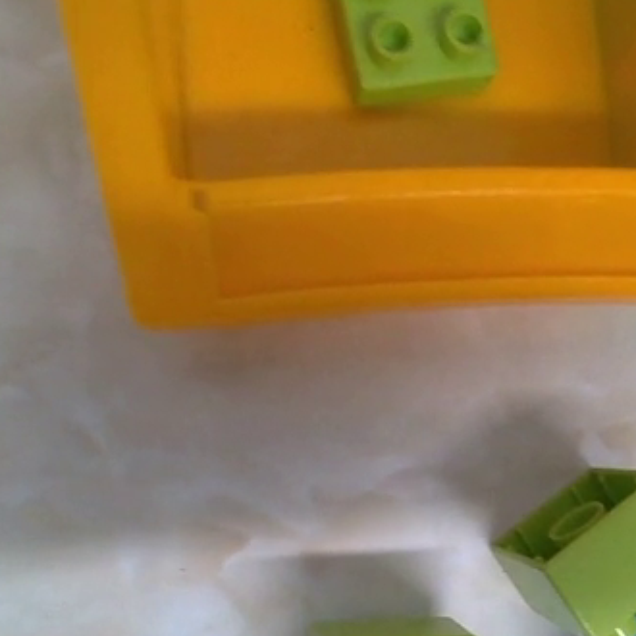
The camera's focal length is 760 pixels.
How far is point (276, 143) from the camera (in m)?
0.167
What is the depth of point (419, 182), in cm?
12.8
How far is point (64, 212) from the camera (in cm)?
15.9
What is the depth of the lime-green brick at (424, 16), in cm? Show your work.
Real size ≈ 3.2 cm
Opposite edges: (343, 32), (483, 6)
Size in the image = √((483 − 343)² + (32 − 6)²) = 142 px
Depth = focal length × real size ÷ size in the image = 760 × 3.2 ÷ 142 = 17.1 cm
